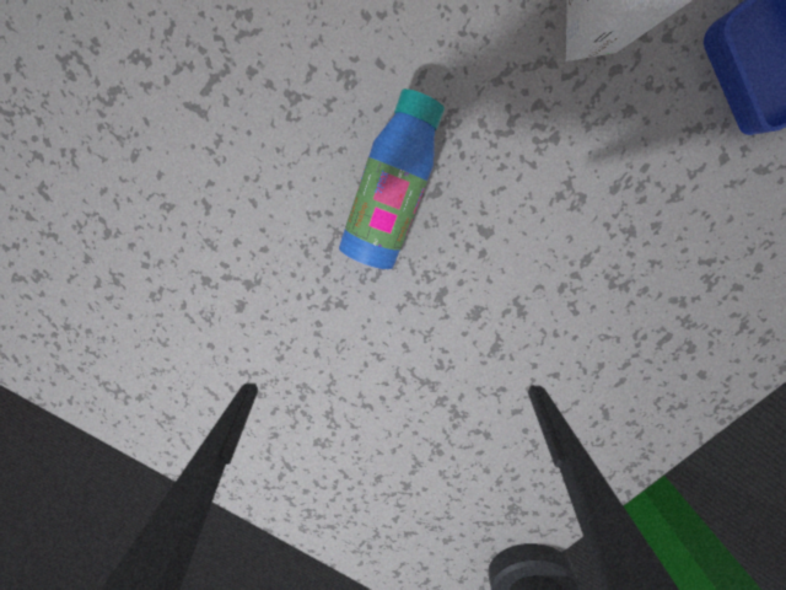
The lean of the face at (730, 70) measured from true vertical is 0 deg.
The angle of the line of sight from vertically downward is 18 deg.
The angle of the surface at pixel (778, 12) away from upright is 90 deg.
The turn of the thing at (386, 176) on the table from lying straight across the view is 69 deg.
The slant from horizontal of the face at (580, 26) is 90 deg.
